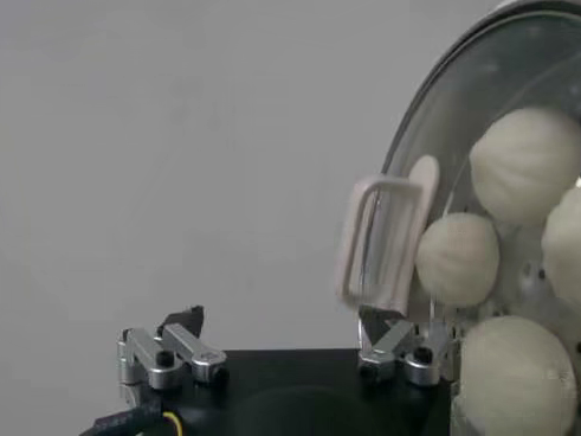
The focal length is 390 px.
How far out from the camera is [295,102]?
0.57 m

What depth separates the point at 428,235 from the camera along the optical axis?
1.113 feet

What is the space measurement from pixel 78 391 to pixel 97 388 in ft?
0.09

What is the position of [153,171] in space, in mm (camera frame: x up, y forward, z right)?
(67, 542, -196)

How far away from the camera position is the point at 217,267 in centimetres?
55.5

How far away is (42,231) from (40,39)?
0.889ft

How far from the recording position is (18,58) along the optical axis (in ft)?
1.70

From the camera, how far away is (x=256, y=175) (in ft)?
1.85

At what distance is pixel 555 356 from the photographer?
23.7 centimetres

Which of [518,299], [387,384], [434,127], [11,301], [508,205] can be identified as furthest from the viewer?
[11,301]

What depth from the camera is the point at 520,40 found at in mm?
269

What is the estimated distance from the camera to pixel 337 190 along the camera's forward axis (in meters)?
0.58

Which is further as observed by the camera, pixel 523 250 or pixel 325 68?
pixel 325 68

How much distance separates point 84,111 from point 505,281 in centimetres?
54.5

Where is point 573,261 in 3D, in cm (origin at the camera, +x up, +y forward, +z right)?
(-2.1, 19.6, 13.6)

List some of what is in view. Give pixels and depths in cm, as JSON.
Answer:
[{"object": "lid handle", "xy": [382, 244], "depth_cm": 38.2}]

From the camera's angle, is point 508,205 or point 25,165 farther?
point 25,165

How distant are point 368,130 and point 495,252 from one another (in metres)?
0.32
